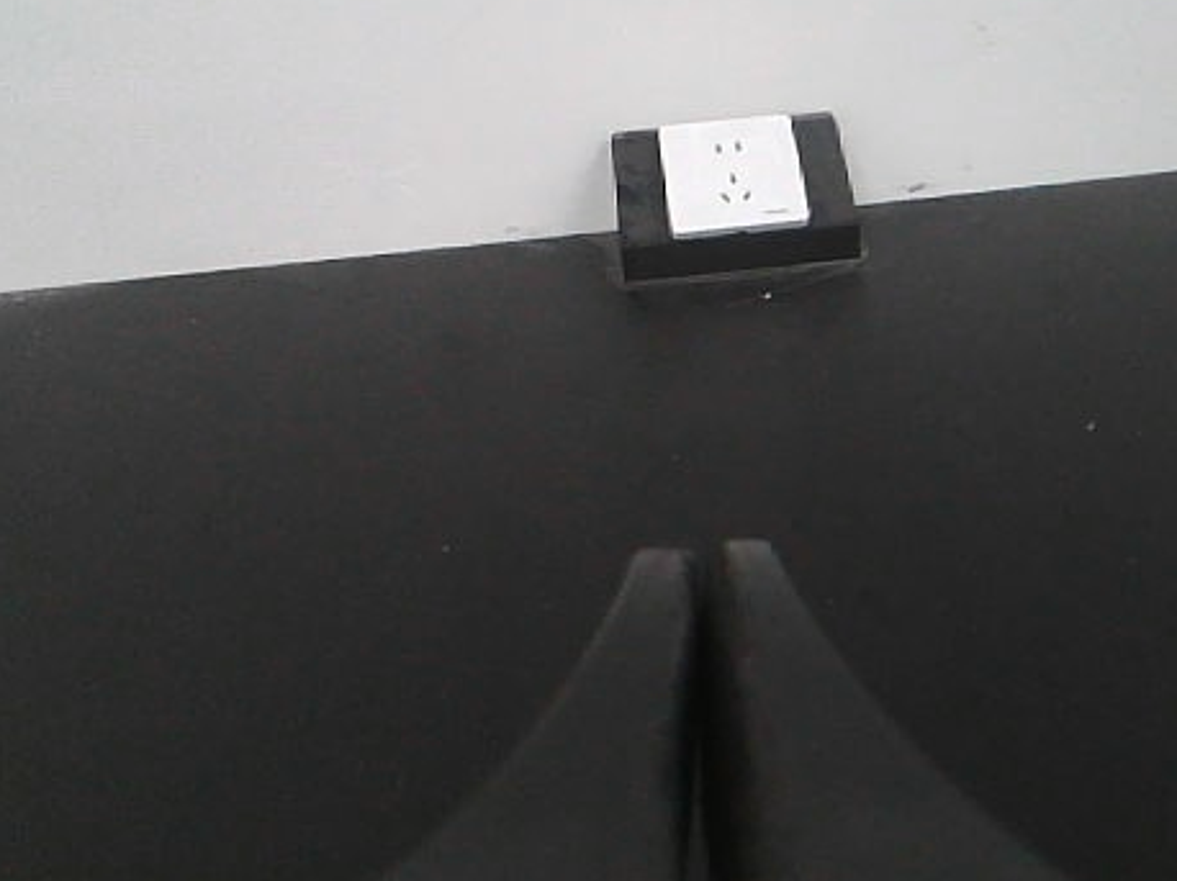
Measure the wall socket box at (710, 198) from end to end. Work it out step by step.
Physical size ≈ 14.3 cm
Edge pixels: (619, 208), (849, 185)
Size in the image = √((849 − 619)² + (208 − 185)²) = 231 px
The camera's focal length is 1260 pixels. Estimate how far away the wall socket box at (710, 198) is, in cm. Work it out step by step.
Distance = focal length × physical size / size in the image = 1260 × 14.3 / 231 = 78.0 cm
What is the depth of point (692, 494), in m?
0.56
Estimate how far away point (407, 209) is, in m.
0.83
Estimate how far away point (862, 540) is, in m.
0.52
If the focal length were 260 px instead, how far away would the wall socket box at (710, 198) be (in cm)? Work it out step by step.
Distance = focal length × physical size / size in the image = 260 × 14.3 / 231 = 16.1 cm
